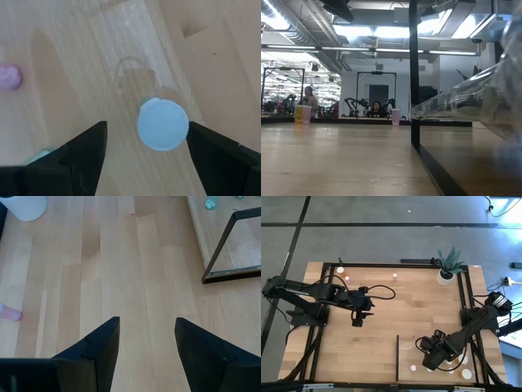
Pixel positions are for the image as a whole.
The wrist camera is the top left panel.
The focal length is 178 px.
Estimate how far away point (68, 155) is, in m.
0.063
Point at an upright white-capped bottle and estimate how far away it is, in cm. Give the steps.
Location: (162, 123)
Endpoints: (137, 120), (188, 130)
Apparent span = sqrt((188 - 137)^2 + (130 - 120)^2) = 52 px
True span ≈ 2.6 cm
Distance from the camera = focal length * true span / apparent span = 178 * 2.6 / 52 = 8.9 cm
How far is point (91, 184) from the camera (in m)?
0.076
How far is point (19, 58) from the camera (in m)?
0.154
